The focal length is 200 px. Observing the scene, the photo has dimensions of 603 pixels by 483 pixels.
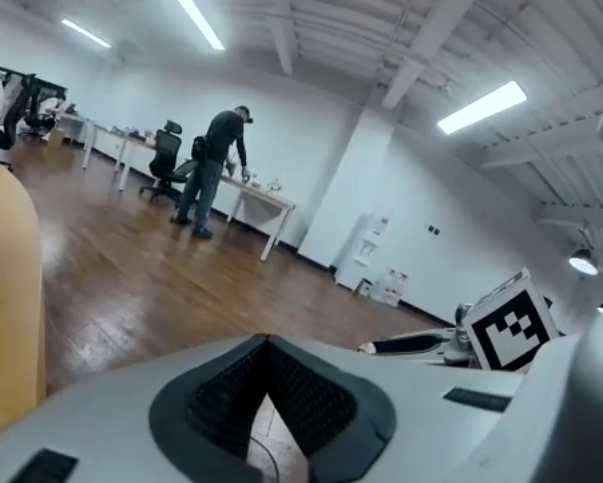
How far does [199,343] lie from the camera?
91.1 centimetres

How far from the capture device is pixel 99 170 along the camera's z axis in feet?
7.823

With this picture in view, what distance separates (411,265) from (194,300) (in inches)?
126.14

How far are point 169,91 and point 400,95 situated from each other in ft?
13.312

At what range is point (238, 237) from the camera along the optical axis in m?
2.728

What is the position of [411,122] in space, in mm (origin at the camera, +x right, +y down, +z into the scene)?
(1763, -1823, 2769)

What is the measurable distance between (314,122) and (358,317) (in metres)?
2.778

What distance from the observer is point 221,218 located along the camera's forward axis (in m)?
3.191

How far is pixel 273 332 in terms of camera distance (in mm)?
1289

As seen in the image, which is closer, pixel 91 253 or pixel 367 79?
pixel 91 253

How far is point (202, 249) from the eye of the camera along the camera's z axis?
6.152ft

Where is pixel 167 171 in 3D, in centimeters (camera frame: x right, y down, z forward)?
(-197.3, -104.0, 254.3)

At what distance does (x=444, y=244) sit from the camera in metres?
3.099

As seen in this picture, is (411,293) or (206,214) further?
(411,293)

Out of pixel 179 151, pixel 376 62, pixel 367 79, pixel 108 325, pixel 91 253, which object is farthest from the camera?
pixel 179 151

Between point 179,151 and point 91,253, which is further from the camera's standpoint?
point 179,151

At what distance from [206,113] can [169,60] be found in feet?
5.812

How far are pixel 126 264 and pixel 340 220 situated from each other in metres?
2.643

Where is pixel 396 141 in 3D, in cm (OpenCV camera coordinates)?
(149.8, -152.0, 285.9)

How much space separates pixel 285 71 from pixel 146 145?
95.46 inches

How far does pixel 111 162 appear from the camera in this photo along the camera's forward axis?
10.403 feet

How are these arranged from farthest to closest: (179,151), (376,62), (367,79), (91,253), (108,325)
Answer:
(179,151), (367,79), (376,62), (91,253), (108,325)

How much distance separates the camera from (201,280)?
1416 mm
